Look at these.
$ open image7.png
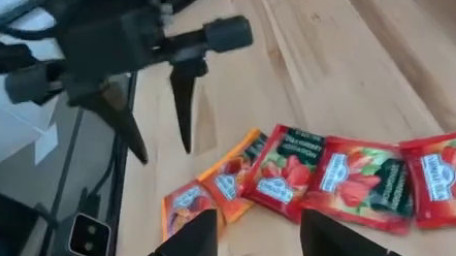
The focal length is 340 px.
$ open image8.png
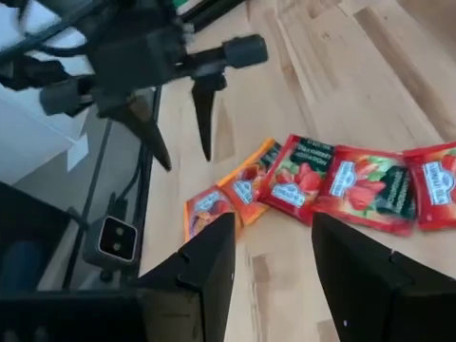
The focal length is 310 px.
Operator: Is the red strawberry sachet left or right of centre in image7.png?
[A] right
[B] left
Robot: [A]
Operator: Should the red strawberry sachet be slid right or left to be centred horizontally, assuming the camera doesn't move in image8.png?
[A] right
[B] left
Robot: [B]
